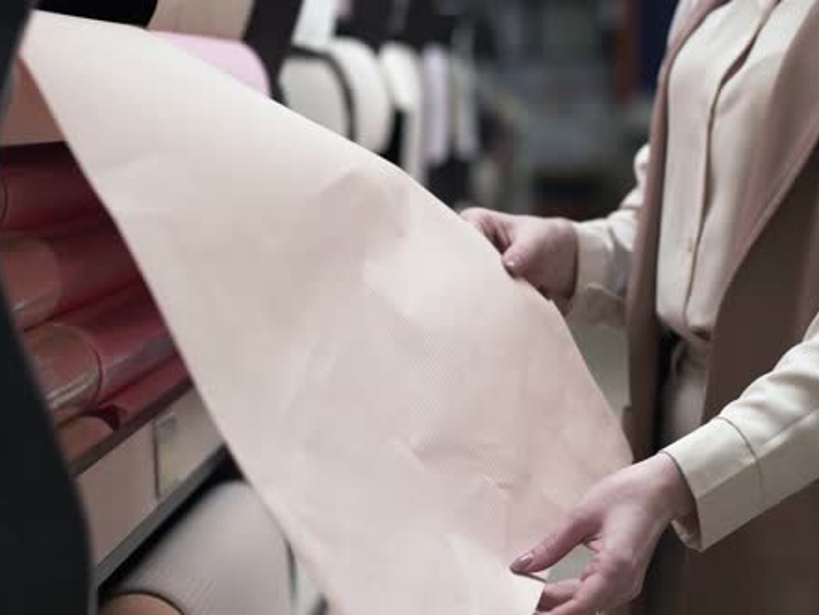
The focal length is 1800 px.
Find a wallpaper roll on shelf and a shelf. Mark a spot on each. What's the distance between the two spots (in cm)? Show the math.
Wallpaper roll on shelf: pixel (99, 351), depth ≈ 165.6 cm
Shelf: pixel (147, 478), depth ≈ 176.5 cm
Difference across the image ≈ 13.0 cm
Depth difference = 176.5 − 165.6 = 10.9 cm
Total distance = √(difference across the image² + depth difference²) = √(13.0² + 10.9²) = 17.0 cm
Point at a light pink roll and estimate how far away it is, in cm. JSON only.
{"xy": [225, 58], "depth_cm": 191.2}
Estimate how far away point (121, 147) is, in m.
1.37
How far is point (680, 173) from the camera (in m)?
1.93
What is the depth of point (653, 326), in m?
1.99
